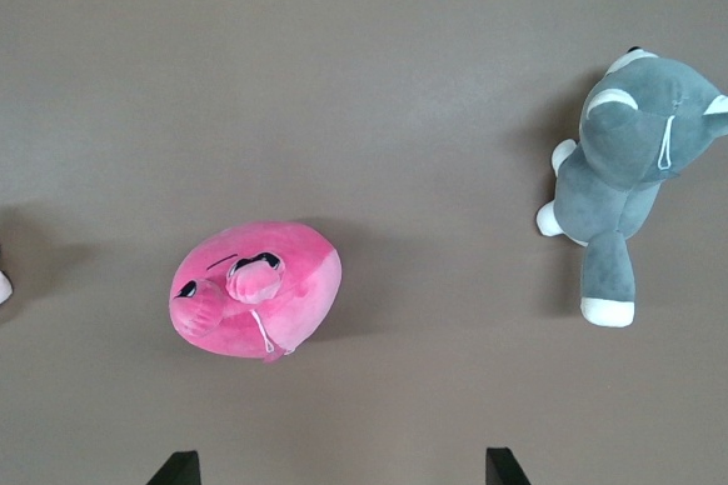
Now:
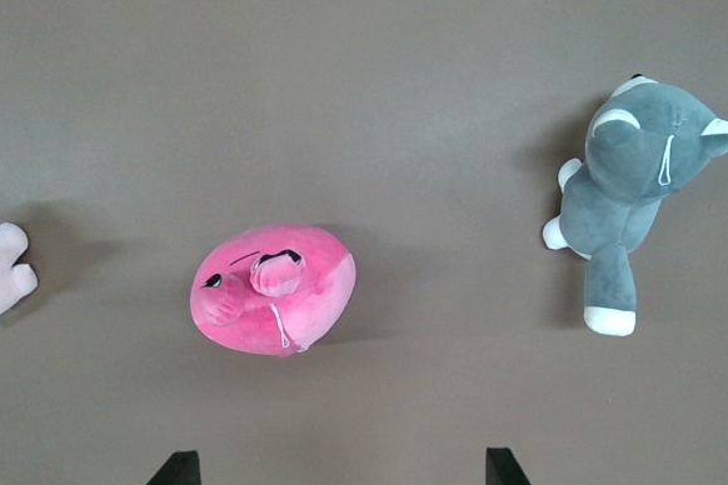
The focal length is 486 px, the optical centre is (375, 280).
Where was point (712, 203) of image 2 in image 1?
[714, 181]
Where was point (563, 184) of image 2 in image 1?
[557, 167]
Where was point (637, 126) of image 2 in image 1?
[634, 107]
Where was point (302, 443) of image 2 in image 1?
[295, 441]
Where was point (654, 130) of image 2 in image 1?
[653, 111]
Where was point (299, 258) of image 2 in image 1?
[278, 261]
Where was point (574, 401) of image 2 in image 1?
[572, 390]
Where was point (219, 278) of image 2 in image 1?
[194, 286]
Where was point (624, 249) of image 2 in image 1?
[622, 236]
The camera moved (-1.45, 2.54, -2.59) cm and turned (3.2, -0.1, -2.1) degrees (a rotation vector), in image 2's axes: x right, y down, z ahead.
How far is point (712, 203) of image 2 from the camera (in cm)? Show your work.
In image 1: (714, 181)
Lens distortion: small
Without the rotation = (714, 181) rotated by (-3.2, 0.1, 2.1) degrees = (715, 221)
Parallax in y = 221 - 203 = 18 px
Pixels from centre = 221 - 280 = -59 px
Depth = (focal length * move down - pixels from centre * move ahead) / parallax = (486 * 2.54 - (-59) * (-2.59)) / 18 = (1234.44 - 152.81) / 18 = 1081.63 / 18 = 60.1 cm
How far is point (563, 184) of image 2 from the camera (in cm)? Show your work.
In image 1: (557, 167)
Lens distortion: small
Without the rotation = (557, 167) rotated by (-3.2, 0.1, 2.1) degrees = (559, 202)
Parallax in y = 202 - 184 = 18 px
Pixels from centre = 202 - 280 = -78 px
Depth = (focal length * move down - pixels from centre * move ahead) / parallax = (486 * 2.54 - (-78) * (-2.59)) / 18 = (1234.44 - 202.02) / 18 = 1032.42 / 18 = 57.4 cm
